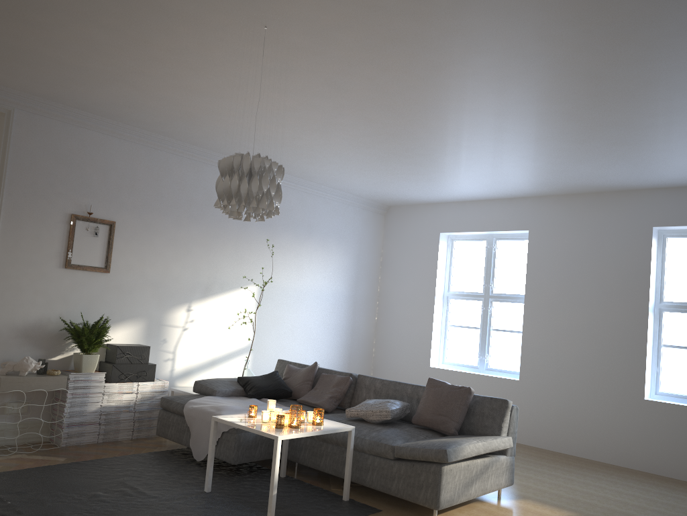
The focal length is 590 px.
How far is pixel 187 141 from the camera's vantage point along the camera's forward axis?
5749mm

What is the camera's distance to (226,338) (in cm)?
632

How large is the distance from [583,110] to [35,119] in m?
4.23

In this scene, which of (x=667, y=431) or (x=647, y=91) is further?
(x=667, y=431)

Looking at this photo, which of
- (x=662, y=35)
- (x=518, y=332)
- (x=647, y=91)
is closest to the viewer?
(x=662, y=35)

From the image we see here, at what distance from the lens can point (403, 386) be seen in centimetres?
504

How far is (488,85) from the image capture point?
12.4 ft

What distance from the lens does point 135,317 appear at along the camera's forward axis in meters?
5.54

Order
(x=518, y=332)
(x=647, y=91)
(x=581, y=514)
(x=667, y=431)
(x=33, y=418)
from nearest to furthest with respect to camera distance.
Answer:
1. (x=647, y=91)
2. (x=581, y=514)
3. (x=33, y=418)
4. (x=667, y=431)
5. (x=518, y=332)

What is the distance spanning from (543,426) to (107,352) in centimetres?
455

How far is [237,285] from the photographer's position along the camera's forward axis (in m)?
6.42

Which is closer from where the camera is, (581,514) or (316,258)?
(581,514)

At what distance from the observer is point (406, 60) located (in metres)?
3.51

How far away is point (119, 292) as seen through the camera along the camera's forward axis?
543cm

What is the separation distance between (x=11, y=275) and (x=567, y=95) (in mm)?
4351

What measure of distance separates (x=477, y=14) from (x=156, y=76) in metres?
2.30

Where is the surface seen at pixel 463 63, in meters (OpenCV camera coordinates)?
(0.70, -1.19, 3.48)

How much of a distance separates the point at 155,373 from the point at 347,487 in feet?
7.47

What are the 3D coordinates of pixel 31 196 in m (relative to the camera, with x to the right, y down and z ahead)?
(-2.54, -0.58, 4.86)

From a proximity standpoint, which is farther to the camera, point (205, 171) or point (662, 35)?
point (205, 171)

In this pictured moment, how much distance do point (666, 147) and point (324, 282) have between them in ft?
13.3

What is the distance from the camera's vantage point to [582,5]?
108 inches

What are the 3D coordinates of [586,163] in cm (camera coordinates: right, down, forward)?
(217, -93, 531)
